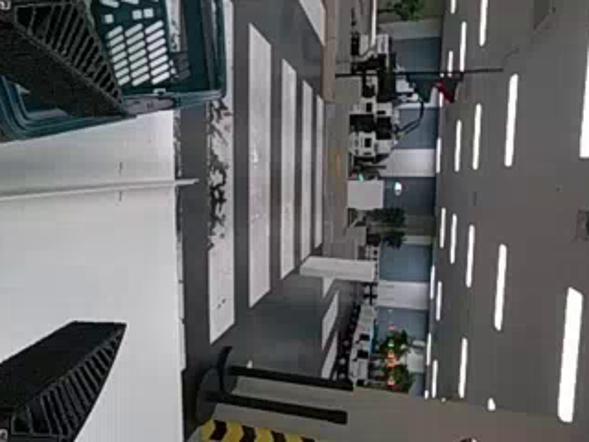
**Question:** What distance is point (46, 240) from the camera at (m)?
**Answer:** ~0.41 m

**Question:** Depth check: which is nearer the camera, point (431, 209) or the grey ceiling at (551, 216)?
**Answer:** The grey ceiling at (551, 216)

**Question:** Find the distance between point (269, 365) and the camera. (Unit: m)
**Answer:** ~3.88 m

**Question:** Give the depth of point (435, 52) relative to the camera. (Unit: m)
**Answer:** ~12.63 m

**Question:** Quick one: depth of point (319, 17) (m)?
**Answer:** ~5.69 m

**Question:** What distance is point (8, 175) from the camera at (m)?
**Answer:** ~0.37 m

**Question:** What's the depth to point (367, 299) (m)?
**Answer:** ~13.76 m

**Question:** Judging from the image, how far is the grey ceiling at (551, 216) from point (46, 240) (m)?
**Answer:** ~4.86 m

